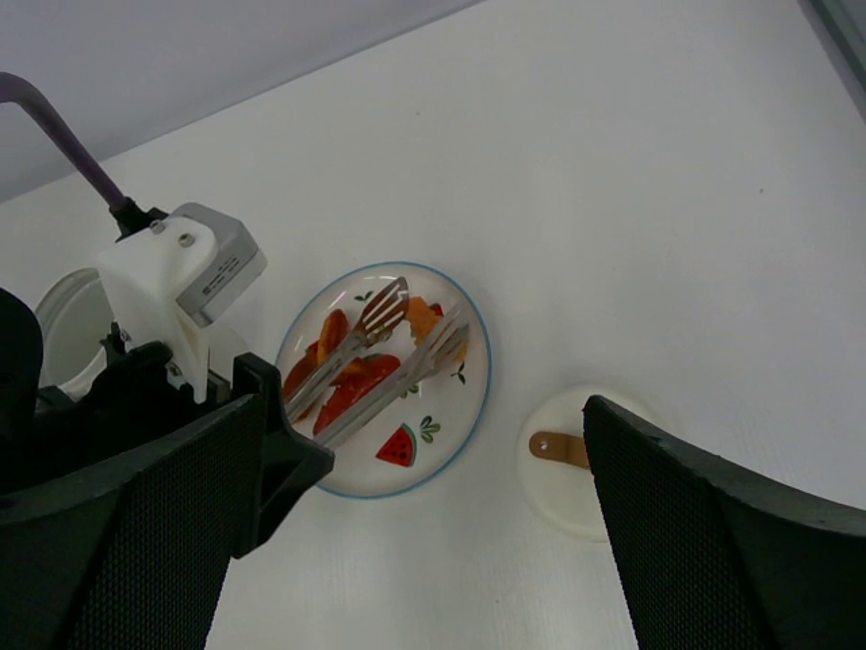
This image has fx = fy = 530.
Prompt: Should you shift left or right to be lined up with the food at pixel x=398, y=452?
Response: I'm going with left.

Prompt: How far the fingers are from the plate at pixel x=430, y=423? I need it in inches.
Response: Around 11.1 inches, I'd say.

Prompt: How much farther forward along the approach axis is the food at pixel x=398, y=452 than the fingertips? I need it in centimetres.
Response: The food at pixel x=398, y=452: 11.8 centimetres.

